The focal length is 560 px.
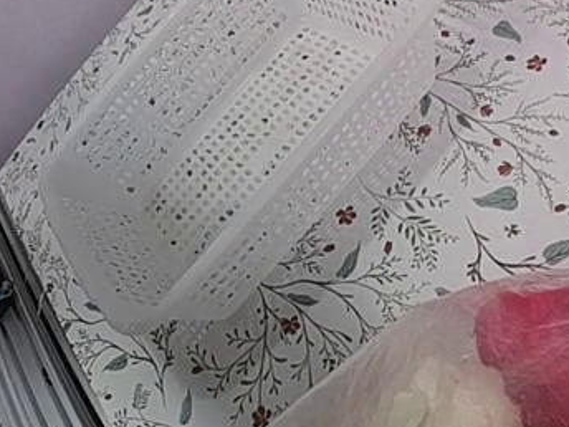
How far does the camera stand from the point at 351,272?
1.379 feet

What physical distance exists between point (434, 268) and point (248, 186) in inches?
7.67

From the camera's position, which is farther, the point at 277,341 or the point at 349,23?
the point at 349,23

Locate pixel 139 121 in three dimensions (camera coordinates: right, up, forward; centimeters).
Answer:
(-14.5, 9.4, 55.2)

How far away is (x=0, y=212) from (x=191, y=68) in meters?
0.407

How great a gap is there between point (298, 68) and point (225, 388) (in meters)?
0.312

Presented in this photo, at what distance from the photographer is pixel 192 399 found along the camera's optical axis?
0.438 metres

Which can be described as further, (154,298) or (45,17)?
(45,17)

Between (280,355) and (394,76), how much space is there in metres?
0.219

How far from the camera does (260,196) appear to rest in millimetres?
358

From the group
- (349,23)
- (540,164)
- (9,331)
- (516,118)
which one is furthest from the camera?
(9,331)

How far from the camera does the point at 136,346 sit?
19.43 inches

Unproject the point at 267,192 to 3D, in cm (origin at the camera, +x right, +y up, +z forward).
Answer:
(-1.1, 1.3, 35.8)

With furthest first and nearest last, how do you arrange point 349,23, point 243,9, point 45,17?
point 45,17, point 243,9, point 349,23

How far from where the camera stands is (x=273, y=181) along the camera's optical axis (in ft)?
1.171

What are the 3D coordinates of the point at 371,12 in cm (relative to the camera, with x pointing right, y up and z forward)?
(7.8, 17.6, 47.2)

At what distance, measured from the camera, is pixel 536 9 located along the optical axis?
1.442ft

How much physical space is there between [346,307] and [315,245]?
0.203ft

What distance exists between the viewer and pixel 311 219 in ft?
1.433

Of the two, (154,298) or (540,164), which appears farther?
(154,298)

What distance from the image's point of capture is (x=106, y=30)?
867 mm

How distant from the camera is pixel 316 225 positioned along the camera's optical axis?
1.495ft

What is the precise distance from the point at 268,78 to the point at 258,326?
0.258 meters
